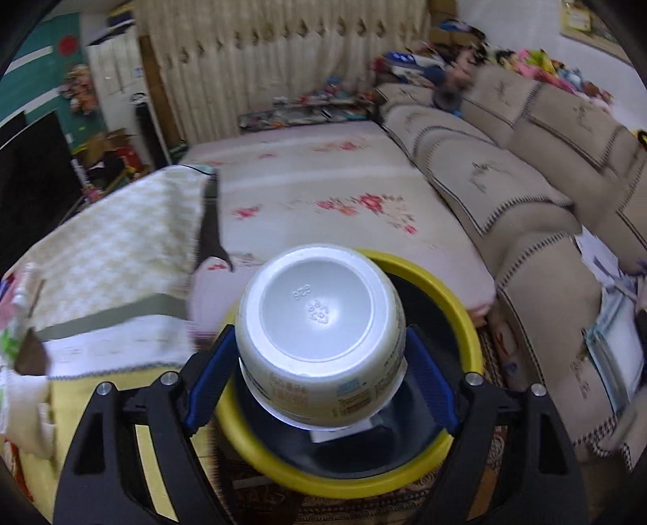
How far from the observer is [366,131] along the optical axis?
176.2 centimetres

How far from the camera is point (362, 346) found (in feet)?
0.274

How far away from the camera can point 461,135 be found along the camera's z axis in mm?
1042

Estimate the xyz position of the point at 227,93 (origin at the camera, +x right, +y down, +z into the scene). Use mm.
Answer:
(-949, -1754, 1962)

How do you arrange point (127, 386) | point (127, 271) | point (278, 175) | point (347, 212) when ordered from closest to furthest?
point (127, 386)
point (127, 271)
point (347, 212)
point (278, 175)

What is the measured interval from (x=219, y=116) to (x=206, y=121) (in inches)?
6.31

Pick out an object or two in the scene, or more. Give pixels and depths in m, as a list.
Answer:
- white paper cup (324, 323): 0.089 m
- yellow-rimmed bin (466, 343): 0.178 m

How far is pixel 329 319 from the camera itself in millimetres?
89

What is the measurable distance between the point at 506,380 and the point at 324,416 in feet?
3.008

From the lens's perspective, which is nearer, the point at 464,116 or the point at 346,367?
the point at 346,367

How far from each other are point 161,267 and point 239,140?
2.111 m

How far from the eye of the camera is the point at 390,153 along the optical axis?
146.2 centimetres

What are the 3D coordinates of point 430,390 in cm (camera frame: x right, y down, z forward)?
(4.0, 4.6, 7.6)

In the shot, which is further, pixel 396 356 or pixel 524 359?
pixel 524 359

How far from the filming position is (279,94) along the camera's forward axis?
210.3cm

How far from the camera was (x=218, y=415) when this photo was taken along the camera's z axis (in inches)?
6.05

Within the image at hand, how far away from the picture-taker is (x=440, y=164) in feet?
3.247

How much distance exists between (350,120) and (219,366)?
234.1 centimetres
